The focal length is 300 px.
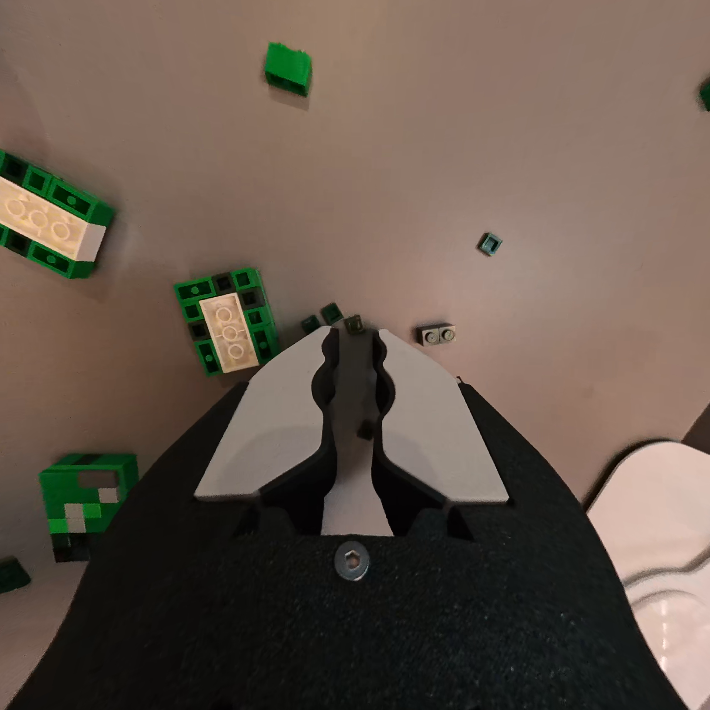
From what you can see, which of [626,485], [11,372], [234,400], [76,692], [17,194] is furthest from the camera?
[626,485]

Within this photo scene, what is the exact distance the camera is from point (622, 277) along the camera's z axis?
0.481ft

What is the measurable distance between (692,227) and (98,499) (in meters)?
0.31

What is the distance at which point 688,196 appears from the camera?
140 mm

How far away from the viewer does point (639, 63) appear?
12.6cm

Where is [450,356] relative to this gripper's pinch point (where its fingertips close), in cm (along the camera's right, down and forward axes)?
(4.8, 1.0, 0.8)

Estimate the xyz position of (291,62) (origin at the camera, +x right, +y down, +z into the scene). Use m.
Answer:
(-0.024, -0.111, 0.113)

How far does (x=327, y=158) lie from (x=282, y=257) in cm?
4.6

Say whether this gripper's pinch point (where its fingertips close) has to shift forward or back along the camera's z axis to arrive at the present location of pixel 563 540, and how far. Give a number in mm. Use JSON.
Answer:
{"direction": "back", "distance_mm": 87}

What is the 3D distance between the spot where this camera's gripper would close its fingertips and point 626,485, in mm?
177

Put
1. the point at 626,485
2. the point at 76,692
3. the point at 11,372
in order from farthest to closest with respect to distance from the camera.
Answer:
the point at 626,485, the point at 11,372, the point at 76,692

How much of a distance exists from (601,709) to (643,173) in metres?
0.19

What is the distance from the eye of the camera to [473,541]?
0.06 m

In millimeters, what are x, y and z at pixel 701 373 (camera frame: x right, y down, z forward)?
(186, 10, 160)

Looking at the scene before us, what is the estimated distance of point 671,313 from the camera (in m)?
0.15

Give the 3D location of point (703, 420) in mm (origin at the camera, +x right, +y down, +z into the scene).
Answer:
(195, 37, 167)

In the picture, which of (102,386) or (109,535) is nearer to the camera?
(109,535)

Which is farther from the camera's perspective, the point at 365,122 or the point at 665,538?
the point at 665,538

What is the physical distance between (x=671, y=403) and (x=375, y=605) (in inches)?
8.20

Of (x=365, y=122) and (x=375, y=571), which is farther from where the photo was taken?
(x=365, y=122)

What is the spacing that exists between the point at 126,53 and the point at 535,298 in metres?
0.20

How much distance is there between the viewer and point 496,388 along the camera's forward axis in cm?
15.6

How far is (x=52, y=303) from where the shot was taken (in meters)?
0.14

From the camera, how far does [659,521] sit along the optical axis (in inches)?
6.90

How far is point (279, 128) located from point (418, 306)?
9.7cm

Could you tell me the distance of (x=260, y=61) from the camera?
11.9 centimetres

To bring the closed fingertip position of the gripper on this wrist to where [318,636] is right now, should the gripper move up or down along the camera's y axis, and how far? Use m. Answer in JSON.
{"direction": "down", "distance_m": 0.049}
